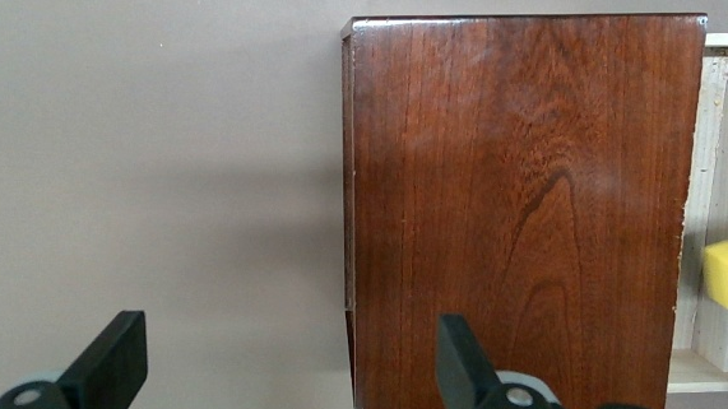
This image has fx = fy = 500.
From the hand's current position, the wooden box at column 525, row 209 is to the right.
Looking down the gripper's axis, the fingertips are behind the wooden box at column 525, row 209 by 0.209 metres.
